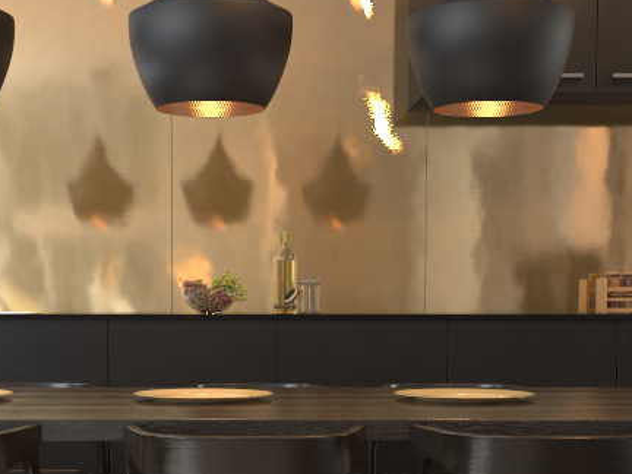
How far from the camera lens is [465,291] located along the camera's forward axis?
5.55 m

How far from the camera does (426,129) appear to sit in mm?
5573

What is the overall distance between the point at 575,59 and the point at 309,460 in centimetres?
307

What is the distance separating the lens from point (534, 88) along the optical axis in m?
3.24

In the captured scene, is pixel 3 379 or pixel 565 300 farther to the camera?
pixel 565 300

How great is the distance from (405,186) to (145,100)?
1150mm

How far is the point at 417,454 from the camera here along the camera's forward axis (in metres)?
2.68

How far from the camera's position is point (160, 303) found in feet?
17.9

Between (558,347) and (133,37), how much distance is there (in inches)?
90.1

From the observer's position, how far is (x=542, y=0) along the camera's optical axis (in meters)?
3.20

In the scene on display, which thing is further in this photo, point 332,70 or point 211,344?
point 332,70

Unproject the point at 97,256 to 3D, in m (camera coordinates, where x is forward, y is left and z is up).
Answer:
(5.44, 0.92, -0.08)

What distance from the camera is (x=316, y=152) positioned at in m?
5.54

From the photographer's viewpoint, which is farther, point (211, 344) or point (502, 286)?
point (502, 286)

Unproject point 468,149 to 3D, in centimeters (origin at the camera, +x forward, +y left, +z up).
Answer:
(558, -64, 36)

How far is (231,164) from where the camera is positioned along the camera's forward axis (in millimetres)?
5507

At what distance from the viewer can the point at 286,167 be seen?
552cm

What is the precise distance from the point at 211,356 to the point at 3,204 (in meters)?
1.28

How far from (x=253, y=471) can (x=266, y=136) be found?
3212 mm

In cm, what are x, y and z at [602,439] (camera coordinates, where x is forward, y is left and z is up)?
(247, -54, -39)
